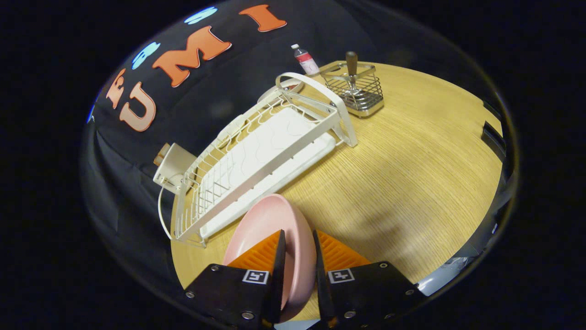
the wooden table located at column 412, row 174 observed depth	150 mm
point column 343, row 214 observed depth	172 mm
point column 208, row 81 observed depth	467 mm
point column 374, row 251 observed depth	124 mm
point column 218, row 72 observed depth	450 mm
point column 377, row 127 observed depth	222 mm
